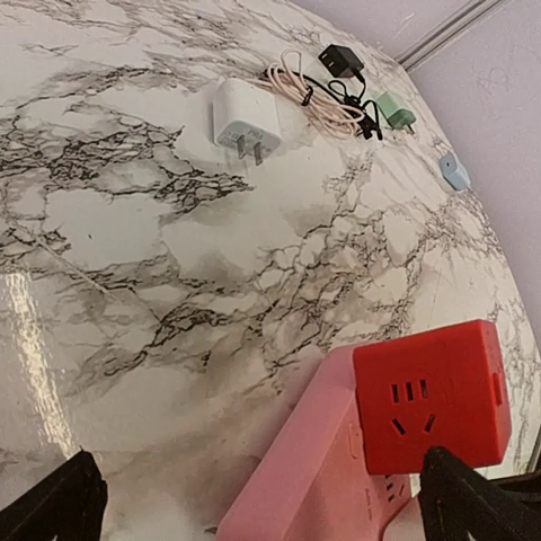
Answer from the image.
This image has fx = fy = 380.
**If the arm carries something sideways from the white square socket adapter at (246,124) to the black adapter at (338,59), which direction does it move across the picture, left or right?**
Right.

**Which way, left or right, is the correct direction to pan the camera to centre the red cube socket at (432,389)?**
Right.

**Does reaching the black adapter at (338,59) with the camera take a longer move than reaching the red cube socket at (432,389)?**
Yes.

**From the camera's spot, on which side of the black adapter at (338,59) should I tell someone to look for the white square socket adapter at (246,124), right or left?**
Left.

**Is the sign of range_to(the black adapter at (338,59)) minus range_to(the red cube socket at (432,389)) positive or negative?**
Positive.

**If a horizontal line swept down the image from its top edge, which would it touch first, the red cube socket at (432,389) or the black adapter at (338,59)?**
The black adapter.

